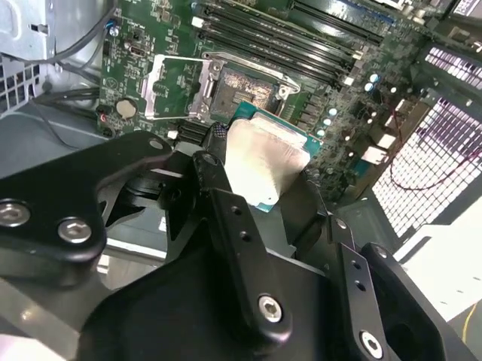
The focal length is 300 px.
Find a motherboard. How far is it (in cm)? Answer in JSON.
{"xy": [325, 65], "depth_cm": 28.6}
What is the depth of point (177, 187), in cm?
10.7
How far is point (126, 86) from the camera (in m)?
0.30
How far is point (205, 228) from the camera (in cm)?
8.8
